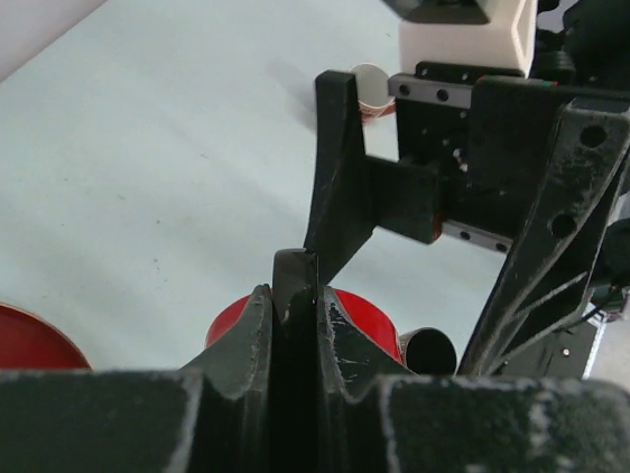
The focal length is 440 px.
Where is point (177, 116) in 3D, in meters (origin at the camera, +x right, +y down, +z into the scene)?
(-0.179, -0.156, 0.565)

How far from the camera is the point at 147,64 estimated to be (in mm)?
573

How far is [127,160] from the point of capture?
528 mm

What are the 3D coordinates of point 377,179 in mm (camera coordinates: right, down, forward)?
(36, -33, 257)

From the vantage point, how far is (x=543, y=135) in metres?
0.183

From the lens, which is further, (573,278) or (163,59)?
(163,59)

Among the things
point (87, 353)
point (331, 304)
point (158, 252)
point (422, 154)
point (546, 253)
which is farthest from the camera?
point (158, 252)

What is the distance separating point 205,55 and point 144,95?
0.108m

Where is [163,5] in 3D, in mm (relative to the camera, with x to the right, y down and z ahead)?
(-213, -324, 608)

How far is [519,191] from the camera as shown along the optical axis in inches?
7.99

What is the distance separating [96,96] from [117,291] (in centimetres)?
24.9

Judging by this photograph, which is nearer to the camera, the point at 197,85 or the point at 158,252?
the point at 158,252

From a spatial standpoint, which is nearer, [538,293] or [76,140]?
[538,293]

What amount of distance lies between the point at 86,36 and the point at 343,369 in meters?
0.632

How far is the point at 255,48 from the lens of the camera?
0.633m

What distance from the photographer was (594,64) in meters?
0.214

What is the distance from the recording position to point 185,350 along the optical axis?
0.488 m

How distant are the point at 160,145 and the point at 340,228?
0.382m

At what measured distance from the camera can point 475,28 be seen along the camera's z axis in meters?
0.187

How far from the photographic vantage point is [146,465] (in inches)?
1.25

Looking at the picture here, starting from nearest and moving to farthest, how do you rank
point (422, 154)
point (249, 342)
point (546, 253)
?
point (249, 342) → point (546, 253) → point (422, 154)

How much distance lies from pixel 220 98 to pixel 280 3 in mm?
202

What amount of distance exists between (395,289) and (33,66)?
53.7 cm
